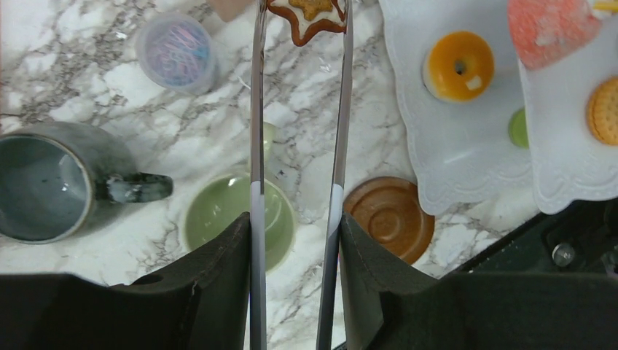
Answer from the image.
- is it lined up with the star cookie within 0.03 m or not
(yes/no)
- no
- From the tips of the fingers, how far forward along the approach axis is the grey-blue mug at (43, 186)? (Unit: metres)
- Still 0.088 m.
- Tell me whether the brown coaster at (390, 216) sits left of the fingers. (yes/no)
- no
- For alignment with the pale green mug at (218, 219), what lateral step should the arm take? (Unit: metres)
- 0.078 m to the left, more or less.
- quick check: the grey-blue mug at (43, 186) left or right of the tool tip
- Confirmed: left.
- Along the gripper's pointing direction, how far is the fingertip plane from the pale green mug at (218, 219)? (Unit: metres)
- 0.079 m more.
